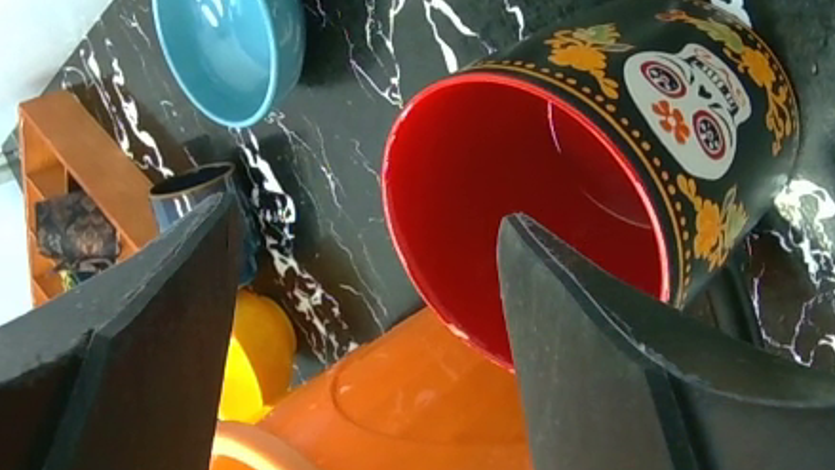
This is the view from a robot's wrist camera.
If a curtain were drawn across the photo starting from the left edge, would the yellow bowl located at (261, 332) be hidden before the centre is? Answer: Yes.
Which way should I slide the crop box to centre the mug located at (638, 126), right or left? Answer: Right.
